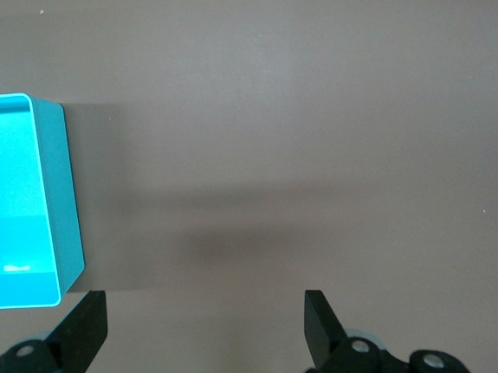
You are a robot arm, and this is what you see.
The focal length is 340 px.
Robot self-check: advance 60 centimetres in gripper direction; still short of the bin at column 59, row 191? no
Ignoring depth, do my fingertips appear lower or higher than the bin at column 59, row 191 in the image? lower
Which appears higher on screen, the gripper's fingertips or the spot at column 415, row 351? the gripper's fingertips
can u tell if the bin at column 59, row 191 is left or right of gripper left
